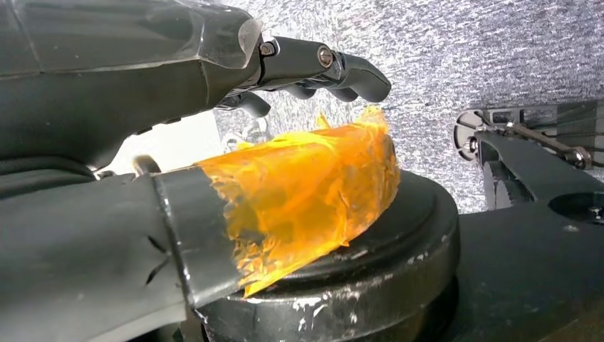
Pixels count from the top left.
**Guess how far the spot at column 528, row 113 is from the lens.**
about 44.3 centimeters

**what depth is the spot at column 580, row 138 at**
about 41.2 centimeters

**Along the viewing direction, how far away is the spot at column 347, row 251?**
about 8.8 centimeters

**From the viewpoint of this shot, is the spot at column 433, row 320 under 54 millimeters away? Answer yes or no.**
no

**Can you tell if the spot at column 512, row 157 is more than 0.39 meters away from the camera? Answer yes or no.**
no

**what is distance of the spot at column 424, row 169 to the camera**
about 62.2 centimeters

